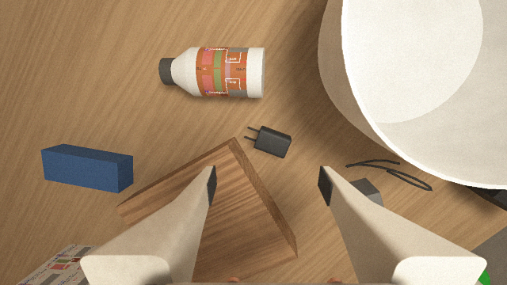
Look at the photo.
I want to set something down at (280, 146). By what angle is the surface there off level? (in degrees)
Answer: 0
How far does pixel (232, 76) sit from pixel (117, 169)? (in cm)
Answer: 19.7
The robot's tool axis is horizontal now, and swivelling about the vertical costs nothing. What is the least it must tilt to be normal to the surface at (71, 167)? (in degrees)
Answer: 90
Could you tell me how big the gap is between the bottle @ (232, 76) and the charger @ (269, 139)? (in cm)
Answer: 3.5
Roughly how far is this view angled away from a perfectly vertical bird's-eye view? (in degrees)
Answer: 16
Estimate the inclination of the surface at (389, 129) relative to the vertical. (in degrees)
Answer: 11
